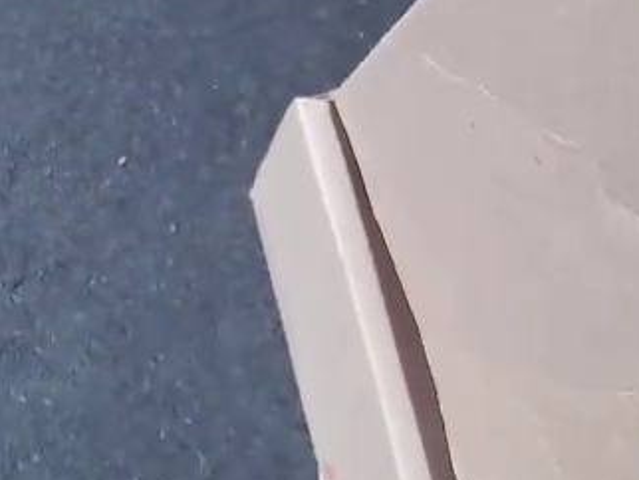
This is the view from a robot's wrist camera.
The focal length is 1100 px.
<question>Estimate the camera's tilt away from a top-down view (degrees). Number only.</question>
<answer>16</answer>
